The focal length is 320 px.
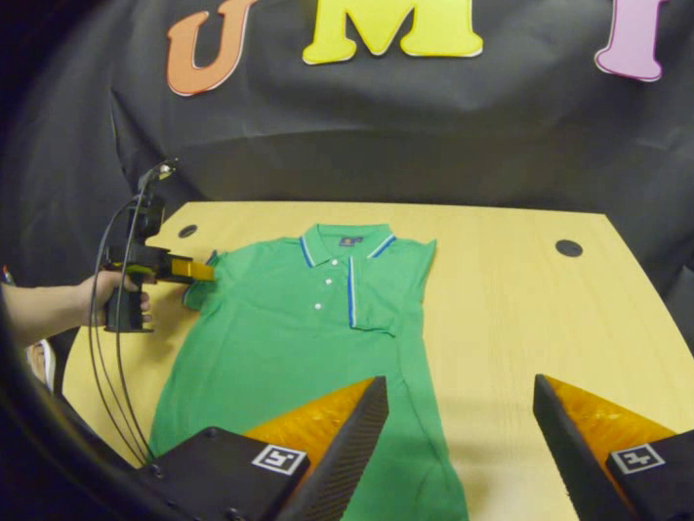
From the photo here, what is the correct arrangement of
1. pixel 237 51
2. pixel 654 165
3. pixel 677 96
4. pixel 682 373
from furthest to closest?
pixel 237 51, pixel 654 165, pixel 677 96, pixel 682 373

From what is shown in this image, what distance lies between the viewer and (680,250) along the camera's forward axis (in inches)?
18.47

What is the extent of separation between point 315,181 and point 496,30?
0.518 meters

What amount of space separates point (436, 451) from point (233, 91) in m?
0.816

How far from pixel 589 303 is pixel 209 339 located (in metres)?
0.576

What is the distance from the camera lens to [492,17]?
1.149 feet

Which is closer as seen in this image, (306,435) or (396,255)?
(306,435)

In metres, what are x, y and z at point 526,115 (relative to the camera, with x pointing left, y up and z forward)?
(-0.309, 0.309, 0.454)

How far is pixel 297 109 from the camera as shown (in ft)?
1.955

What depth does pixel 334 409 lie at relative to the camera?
0.120m

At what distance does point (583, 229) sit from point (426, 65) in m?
0.492

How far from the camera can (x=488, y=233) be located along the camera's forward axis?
54.9 cm

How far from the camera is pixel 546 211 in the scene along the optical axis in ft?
1.885

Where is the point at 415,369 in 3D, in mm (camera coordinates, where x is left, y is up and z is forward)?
(-73, -145, 346)

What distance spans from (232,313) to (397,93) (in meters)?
0.516

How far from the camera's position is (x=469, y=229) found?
0.568 m

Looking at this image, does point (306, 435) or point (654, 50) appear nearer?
point (306, 435)

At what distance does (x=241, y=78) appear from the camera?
0.579 m

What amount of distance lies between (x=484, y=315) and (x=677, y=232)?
628 mm

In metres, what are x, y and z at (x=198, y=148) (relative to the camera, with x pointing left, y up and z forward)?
(0.420, 0.310, 0.719)

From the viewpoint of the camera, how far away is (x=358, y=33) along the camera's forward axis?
1.494ft

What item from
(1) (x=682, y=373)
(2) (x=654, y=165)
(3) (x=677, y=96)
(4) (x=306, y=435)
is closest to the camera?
(4) (x=306, y=435)

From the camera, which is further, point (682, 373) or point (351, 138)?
point (351, 138)
